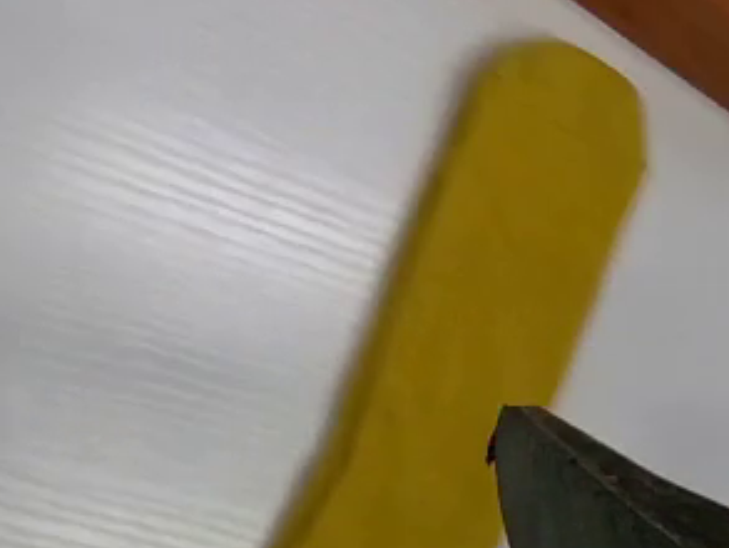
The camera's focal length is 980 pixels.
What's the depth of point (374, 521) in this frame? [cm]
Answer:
Roughly 32.2 centimetres.
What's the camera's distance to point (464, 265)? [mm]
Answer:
Estimated at 330 millimetres.
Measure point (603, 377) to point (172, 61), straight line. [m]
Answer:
My estimate is 0.202 metres.
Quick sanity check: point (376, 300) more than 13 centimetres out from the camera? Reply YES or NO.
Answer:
YES.
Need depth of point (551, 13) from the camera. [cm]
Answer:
It's roughly 34.5 centimetres from the lens.
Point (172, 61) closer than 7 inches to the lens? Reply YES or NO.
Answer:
NO.
